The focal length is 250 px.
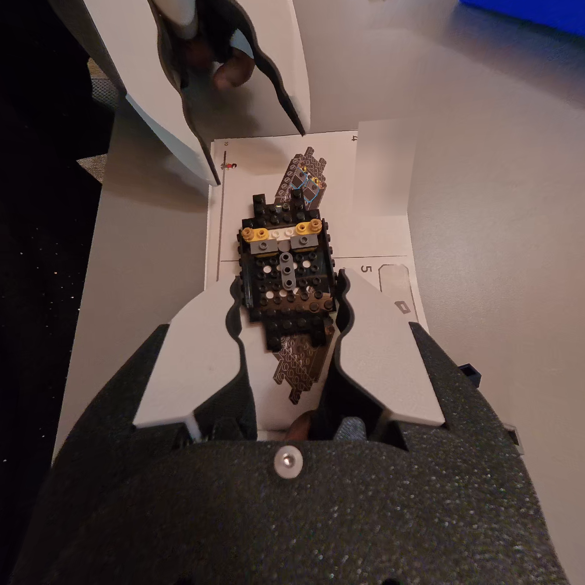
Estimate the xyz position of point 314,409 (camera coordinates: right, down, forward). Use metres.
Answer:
(0.012, 0.062, 0.129)

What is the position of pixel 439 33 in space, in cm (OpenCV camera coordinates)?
(11.6, -20.5, 19.4)

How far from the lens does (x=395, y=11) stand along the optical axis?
202 millimetres

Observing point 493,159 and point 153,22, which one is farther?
point 493,159

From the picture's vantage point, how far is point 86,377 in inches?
5.54

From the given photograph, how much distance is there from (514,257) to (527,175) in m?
0.061

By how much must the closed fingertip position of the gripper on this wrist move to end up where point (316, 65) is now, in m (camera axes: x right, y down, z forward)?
(0.020, -0.168, 0.048)

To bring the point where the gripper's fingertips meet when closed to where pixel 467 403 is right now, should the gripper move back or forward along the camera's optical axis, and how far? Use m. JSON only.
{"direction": "back", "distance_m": 0.079}

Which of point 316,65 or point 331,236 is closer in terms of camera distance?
point 331,236

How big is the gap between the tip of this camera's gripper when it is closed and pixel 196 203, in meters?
0.085

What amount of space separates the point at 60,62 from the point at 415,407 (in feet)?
1.027

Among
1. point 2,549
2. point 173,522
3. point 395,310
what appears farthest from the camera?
point 2,549

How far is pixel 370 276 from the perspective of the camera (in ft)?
0.488

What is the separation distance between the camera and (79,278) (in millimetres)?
160

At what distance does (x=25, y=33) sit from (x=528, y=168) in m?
0.346

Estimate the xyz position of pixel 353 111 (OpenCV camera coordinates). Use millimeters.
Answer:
(45, -133, 179)

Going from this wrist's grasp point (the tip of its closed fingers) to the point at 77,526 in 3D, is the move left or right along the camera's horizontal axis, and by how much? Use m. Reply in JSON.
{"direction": "left", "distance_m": 0.038}

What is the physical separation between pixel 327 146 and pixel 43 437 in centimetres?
24.9

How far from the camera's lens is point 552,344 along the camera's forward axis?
134 millimetres

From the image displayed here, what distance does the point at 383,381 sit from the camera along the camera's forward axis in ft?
0.231

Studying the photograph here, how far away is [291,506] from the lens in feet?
0.144

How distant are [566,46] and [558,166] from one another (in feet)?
0.359

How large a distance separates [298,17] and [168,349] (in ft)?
0.927

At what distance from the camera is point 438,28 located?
0.195 metres

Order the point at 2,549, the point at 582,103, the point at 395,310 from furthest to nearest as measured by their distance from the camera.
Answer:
1. the point at 582,103
2. the point at 2,549
3. the point at 395,310

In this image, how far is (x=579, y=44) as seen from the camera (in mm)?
184

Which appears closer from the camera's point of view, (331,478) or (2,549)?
(331,478)
